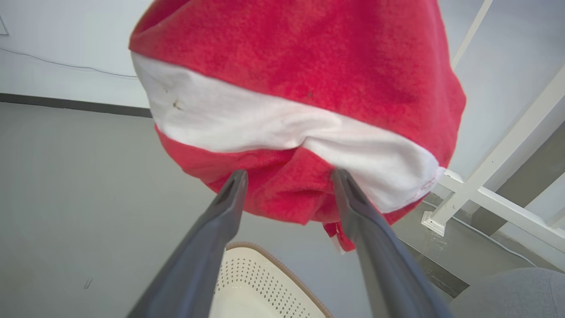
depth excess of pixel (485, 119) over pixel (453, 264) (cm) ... 11.8
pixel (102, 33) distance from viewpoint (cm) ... 79.9
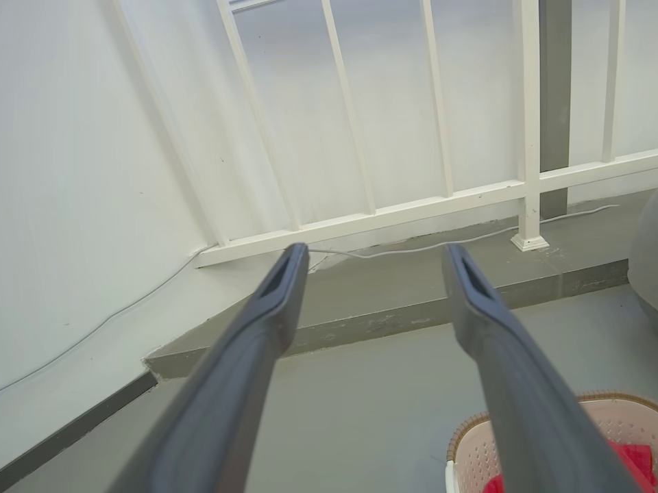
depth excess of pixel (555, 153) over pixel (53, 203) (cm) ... 23.3
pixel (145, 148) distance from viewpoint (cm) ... 76.3
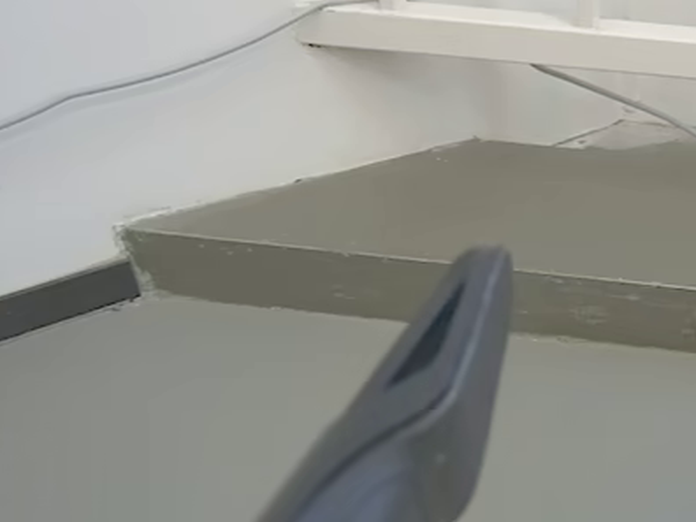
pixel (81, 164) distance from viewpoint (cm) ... 89.8
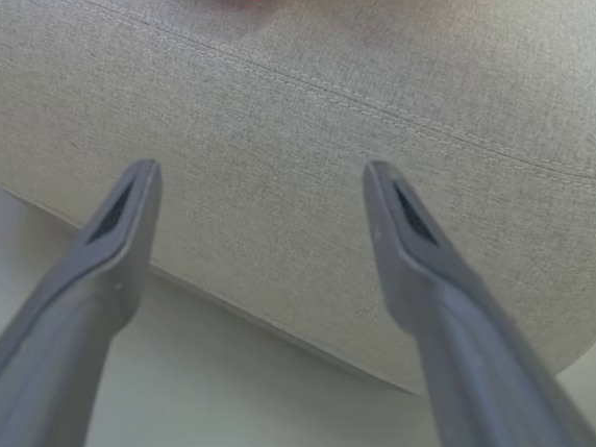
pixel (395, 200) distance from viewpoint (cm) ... 10.0
